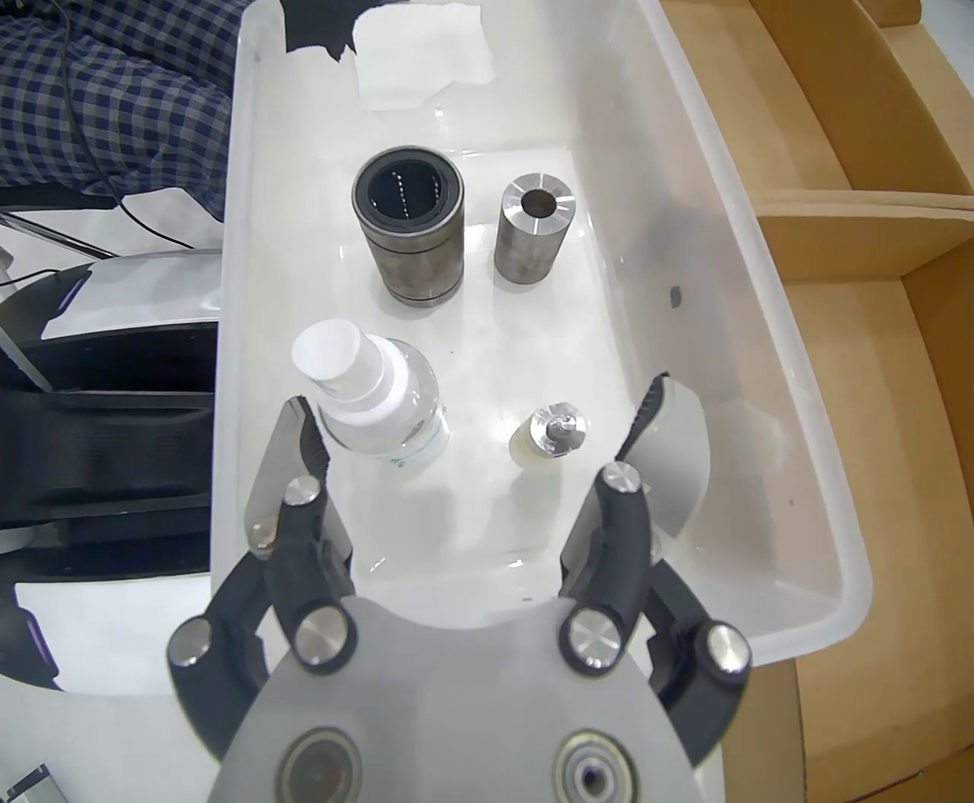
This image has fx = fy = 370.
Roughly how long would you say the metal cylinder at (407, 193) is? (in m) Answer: That's around 0.080 meters.
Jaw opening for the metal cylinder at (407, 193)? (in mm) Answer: 47 millimeters
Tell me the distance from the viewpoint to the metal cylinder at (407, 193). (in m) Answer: It's roughly 0.186 meters from the lens.
